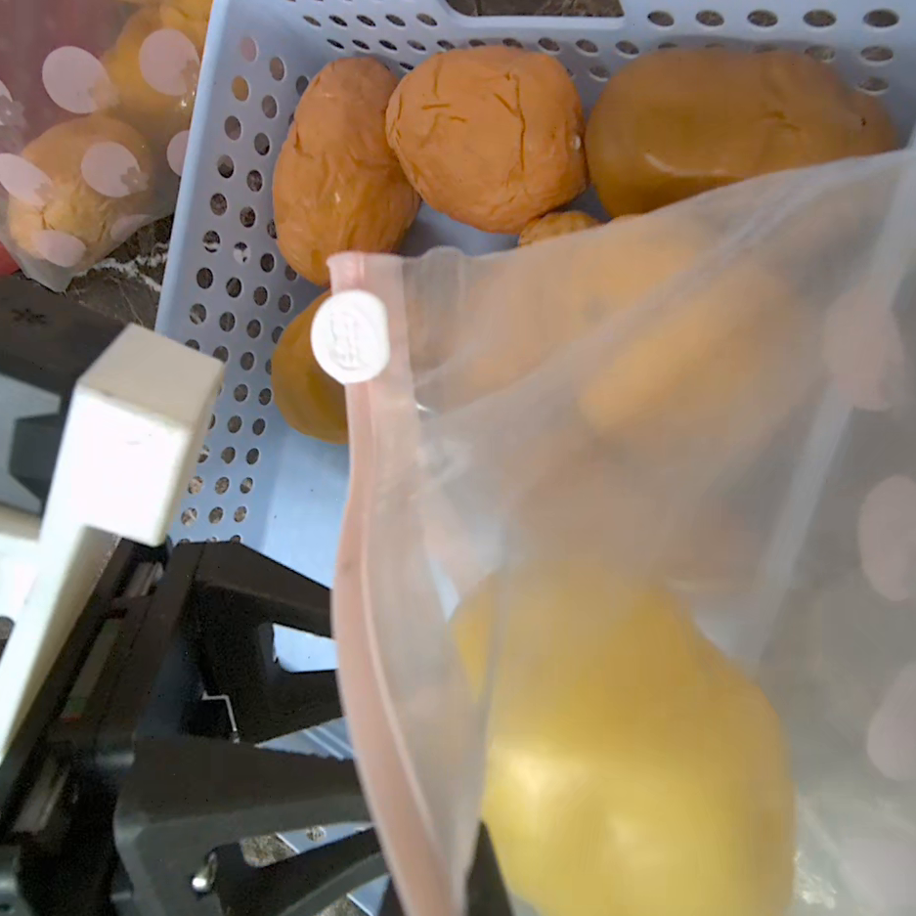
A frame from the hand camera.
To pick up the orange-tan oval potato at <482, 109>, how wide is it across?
6.7cm.
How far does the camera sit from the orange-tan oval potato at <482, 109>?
22.4cm.
